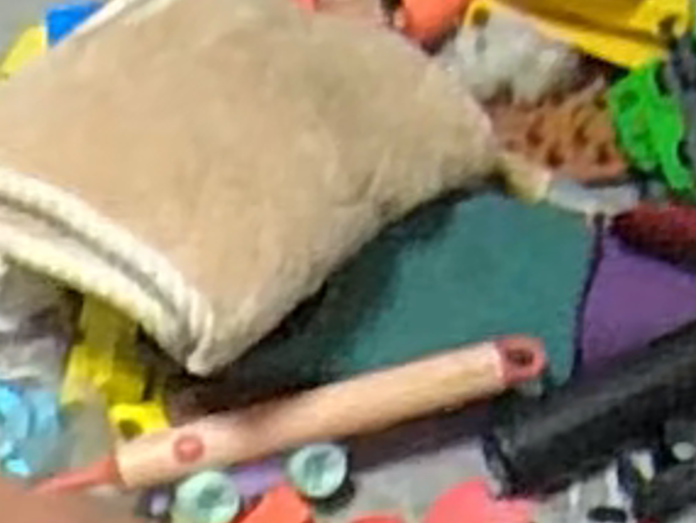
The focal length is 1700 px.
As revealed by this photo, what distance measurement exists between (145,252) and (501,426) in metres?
0.16

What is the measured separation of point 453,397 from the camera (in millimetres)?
601

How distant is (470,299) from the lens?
2.028 ft

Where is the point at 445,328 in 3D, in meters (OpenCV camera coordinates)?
(0.035, 0.024, 0.613)

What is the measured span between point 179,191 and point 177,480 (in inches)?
4.19

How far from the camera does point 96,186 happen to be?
55.5cm

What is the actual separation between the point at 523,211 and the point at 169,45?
0.465 feet

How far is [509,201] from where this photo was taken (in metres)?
0.63

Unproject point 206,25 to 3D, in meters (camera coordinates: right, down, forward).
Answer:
(-0.051, -0.085, 0.618)

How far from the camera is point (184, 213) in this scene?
54.6 cm

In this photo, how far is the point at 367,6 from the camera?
2.193 ft

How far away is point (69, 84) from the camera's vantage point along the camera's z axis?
593 millimetres

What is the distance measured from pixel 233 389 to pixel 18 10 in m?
0.24

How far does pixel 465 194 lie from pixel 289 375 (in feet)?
0.30

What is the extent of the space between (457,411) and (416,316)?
0.04 m

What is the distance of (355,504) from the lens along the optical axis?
620 millimetres

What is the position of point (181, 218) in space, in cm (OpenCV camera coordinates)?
(-5.3, -1.3, 54.5)

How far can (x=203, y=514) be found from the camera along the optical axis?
0.59 metres
